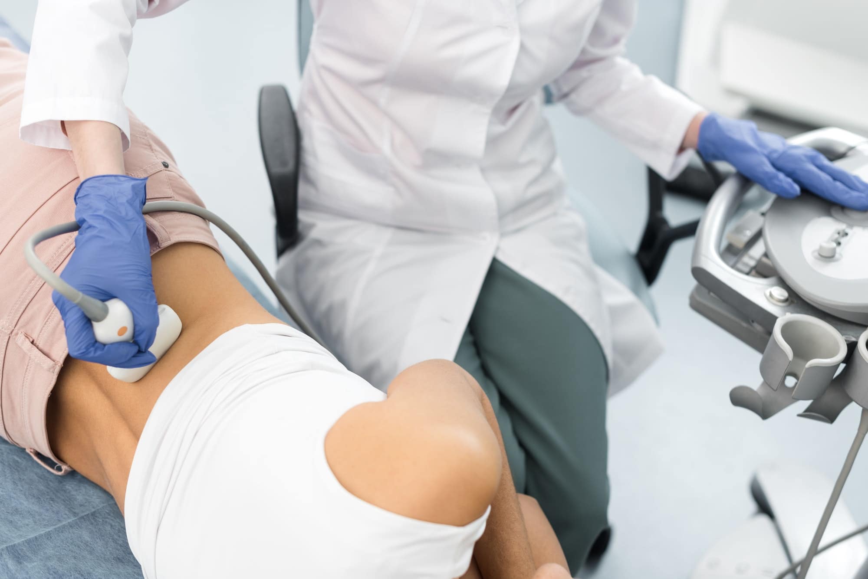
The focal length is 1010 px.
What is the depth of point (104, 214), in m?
1.028
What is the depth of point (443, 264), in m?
1.475
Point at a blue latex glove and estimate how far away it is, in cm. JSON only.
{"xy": [110, 269], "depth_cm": 99.3}
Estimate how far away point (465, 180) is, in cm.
147.6
